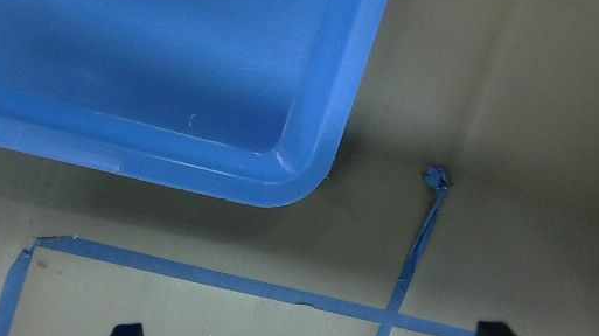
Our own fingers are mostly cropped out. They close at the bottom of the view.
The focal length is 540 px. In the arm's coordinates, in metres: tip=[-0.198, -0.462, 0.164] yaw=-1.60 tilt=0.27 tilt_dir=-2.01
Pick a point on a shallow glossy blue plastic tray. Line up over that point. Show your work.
Shallow glossy blue plastic tray: at (63, 33)
Spot straight below the gripper: (231, 190)
Offset right in the image ≈ -0.081 m
Offset up in the image ≈ 0.084 m
Image right, in the arm's axes = (cos(yaw), sin(yaw)) = (cos(-1.60), sin(-1.60)) = (-0.029, -1.000)
Image up, in the arm's axes = (-sin(yaw), cos(yaw)) = (1.000, -0.029)
Move = offset right · image right + offset up · image up = -0.081 · (-0.029, -1.000) + 0.084 · (1.000, -0.029) = (0.086, 0.079) m
Goal = tip + move = (-0.198, -0.462) + (0.086, 0.079) = (-0.112, -0.383) m
Length of the move = √(0.086² + 0.079²) = 0.117 m
Lined up to begin with (within 0.02 m)? 0.117 ≥ 0.02, so no
